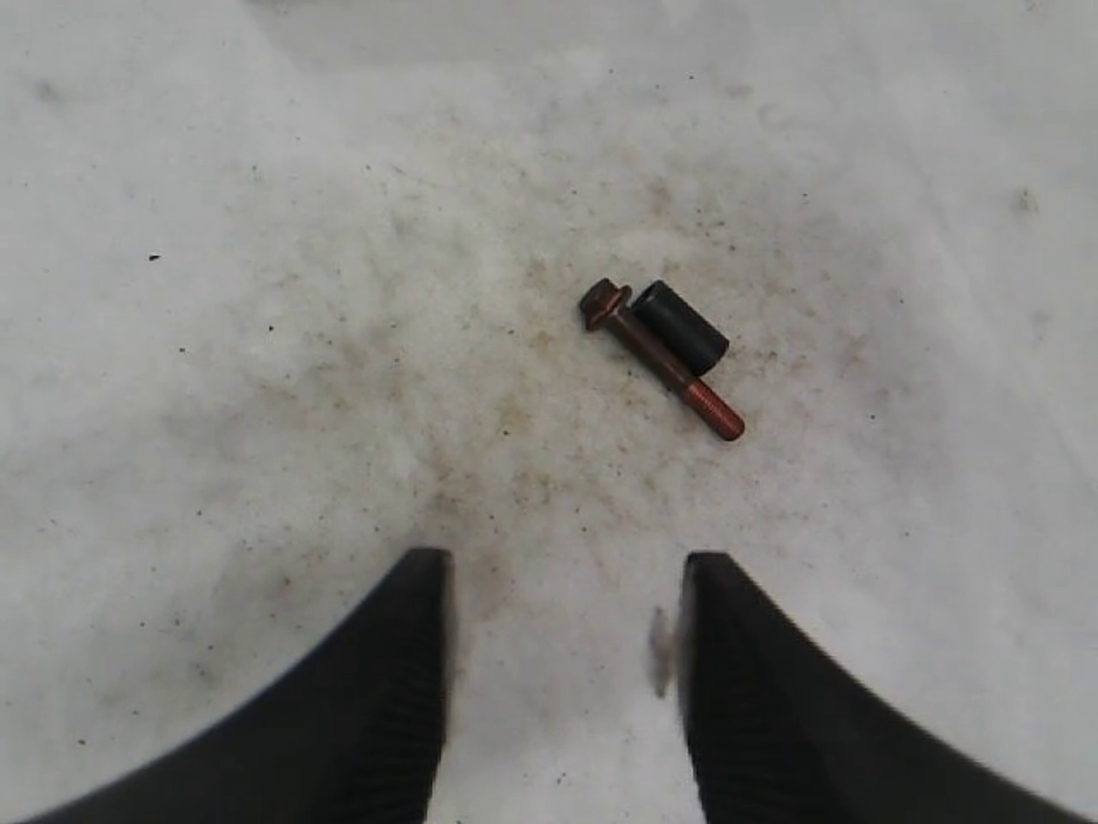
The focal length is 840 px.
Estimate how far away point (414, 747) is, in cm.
9.7
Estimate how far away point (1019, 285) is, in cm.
39.7
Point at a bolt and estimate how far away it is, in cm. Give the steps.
Location: (604, 308)
Endpoints: (587, 292), (730, 407)
Size in pixels = √((730 − 587)² + (407 − 292)²) = 184 px
Real size ≈ 6.6 cm
Distance = focal length × real size ÷ size in pixels = 840 × 6.6 ÷ 184 = 30.1 cm
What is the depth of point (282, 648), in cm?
22.1
